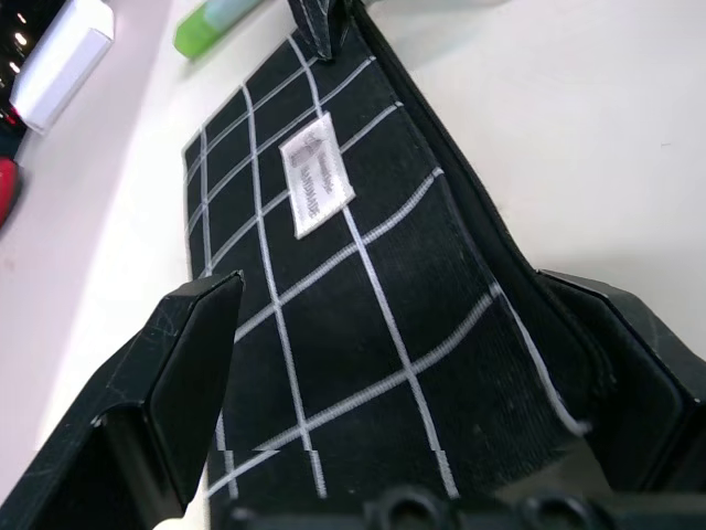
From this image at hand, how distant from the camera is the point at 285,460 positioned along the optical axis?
0.116 metres

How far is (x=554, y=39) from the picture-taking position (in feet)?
0.438

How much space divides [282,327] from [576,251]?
0.273ft

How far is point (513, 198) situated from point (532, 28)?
6.2 cm

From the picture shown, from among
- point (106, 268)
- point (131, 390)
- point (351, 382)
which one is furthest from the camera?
point (106, 268)

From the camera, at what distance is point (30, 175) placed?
59.7cm

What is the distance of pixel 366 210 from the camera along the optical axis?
0.129m

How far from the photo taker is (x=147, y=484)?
0.210 feet

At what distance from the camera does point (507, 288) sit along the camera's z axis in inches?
3.62

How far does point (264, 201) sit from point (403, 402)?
9.8cm

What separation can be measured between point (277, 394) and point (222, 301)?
4.4 centimetres

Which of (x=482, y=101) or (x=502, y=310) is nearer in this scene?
(x=502, y=310)

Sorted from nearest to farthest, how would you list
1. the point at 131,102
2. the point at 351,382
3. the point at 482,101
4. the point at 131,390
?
1. the point at 131,390
2. the point at 351,382
3. the point at 482,101
4. the point at 131,102

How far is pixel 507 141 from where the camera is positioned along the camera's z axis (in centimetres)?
13.0

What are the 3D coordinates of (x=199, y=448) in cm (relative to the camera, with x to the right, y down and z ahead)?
(-2.7, 3.2, 7.5)

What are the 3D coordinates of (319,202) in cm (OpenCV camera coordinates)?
(-1.2, -2.1, 14.7)

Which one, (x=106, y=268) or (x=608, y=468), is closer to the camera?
(x=608, y=468)

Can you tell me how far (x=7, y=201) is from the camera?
0.526 m

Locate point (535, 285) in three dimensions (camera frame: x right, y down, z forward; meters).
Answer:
(0.036, 0.004, 0.087)

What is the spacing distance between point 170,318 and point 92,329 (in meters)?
0.246

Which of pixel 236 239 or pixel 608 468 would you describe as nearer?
pixel 608 468

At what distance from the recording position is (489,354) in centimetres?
8.9
